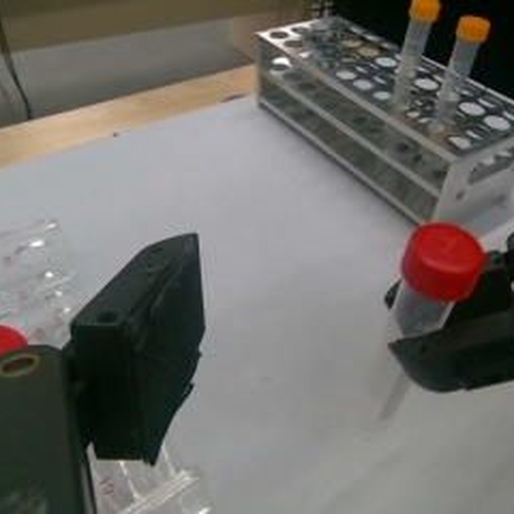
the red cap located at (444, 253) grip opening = 2.0 cm
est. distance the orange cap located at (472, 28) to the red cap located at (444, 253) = 26.0 cm
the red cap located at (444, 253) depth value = 12.4 cm
